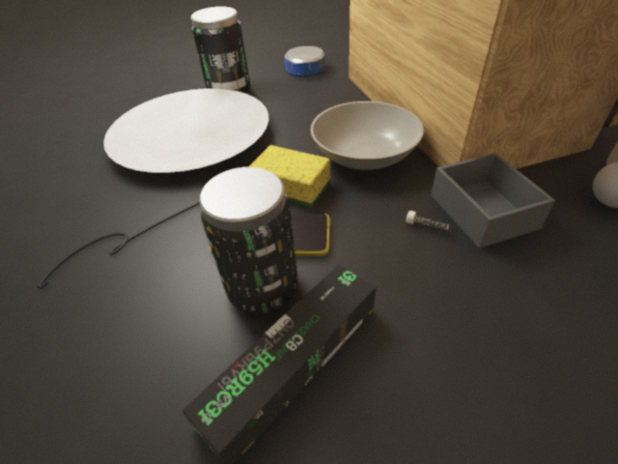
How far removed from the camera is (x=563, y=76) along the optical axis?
47.5cm

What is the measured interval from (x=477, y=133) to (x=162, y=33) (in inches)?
37.58

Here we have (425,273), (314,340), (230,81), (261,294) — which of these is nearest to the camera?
(314,340)

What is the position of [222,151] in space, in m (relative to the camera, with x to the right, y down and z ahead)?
(-0.138, -0.129, 0.624)

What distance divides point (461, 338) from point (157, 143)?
1.801 ft

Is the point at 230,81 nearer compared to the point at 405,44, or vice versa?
the point at 405,44

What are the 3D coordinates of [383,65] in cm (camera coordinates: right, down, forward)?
(12.6, -28.0, 65.6)

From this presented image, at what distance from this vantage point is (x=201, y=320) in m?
0.41

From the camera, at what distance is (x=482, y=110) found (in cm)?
46.9

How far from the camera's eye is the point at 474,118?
47.8 cm

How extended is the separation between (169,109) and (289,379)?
1.929 ft

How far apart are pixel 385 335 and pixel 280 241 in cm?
14.1

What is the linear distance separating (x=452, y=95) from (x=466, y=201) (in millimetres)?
147

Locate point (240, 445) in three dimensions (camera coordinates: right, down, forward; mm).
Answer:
(-53, 164, 302)

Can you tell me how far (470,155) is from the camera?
1.685 ft

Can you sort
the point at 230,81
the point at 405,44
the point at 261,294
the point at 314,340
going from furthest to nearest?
the point at 230,81 → the point at 405,44 → the point at 261,294 → the point at 314,340

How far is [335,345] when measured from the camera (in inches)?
14.33

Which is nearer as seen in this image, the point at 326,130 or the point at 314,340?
the point at 314,340

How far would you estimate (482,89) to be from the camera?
45.3 centimetres

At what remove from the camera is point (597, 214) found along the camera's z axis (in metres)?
0.49

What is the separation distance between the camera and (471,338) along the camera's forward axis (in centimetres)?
37.5

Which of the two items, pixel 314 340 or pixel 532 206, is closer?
pixel 314 340

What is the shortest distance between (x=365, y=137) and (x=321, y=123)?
7.8 cm
